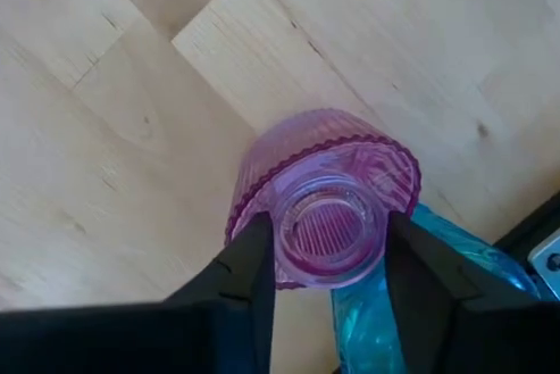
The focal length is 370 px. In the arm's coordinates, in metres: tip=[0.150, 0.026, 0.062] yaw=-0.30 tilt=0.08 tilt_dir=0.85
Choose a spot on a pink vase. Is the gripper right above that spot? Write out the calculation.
Pink vase: at (324, 206)
Spot straight below the gripper: (335, 229)
Offset right in the image ≈ -0.003 m
Offset up in the image ≈ 0.006 m
Image right, in the arm's axes = (cos(yaw), sin(yaw)) = (cos(-0.30), sin(-0.30)) = (0.955, -0.296)
Image up, in the arm's axes = (-sin(yaw), cos(yaw)) = (0.296, 0.955)
Move = offset right × image right + offset up × image up = -0.003 × (0.955, -0.296) + 0.006 × (0.296, 0.955) = (-0.001, 0.007) m
Target = tip + move = (0.150, 0.026) + (-0.001, 0.007) = (0.149, 0.033) m
Length of the move = √((-0.001)² + 0.007²) = 0.007 m
Lined up (within 0.02 m)? 0.007 < 0.02, so yes
